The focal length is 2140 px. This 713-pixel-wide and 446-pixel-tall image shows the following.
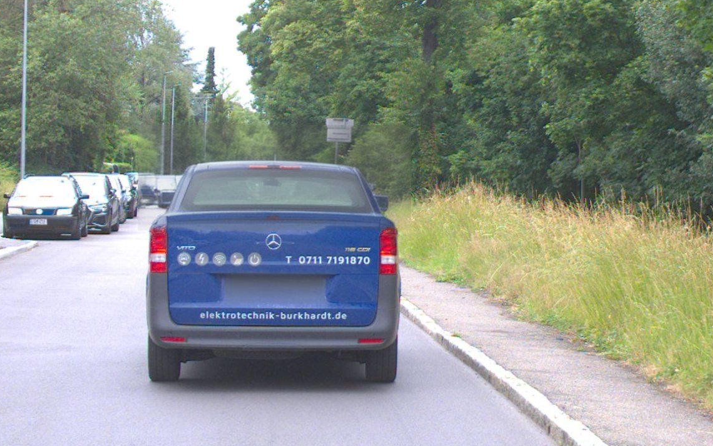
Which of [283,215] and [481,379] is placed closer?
[283,215]

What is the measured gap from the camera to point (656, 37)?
49.2 meters

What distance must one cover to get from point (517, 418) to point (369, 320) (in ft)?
4.12

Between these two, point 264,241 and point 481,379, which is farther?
point 481,379

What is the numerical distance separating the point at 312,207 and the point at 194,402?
1760mm

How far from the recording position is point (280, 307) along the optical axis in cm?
1495

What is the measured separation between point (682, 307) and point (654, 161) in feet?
131

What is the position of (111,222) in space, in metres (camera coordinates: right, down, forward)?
(-6.01, -0.03, 52.79)

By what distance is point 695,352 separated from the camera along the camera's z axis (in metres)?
16.1

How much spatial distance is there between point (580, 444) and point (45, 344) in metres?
9.98

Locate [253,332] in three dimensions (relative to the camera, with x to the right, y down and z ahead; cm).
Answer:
(-71, 75, 1483)

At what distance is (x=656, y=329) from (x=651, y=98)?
105ft

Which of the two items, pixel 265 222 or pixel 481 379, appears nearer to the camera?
pixel 265 222

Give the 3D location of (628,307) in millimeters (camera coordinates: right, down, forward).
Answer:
(2563, 792, 20180)

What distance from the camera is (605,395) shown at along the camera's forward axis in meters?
16.0

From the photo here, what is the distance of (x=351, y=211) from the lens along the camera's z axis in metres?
14.7

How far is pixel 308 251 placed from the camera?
48.6 ft

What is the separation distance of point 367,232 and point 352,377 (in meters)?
1.47

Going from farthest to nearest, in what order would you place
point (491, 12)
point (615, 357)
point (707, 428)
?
point (491, 12) > point (615, 357) > point (707, 428)

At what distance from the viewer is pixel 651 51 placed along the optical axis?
50145 mm

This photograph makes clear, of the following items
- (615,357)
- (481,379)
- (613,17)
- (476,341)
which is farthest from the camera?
(613,17)

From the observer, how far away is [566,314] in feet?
77.8

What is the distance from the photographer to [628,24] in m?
49.4
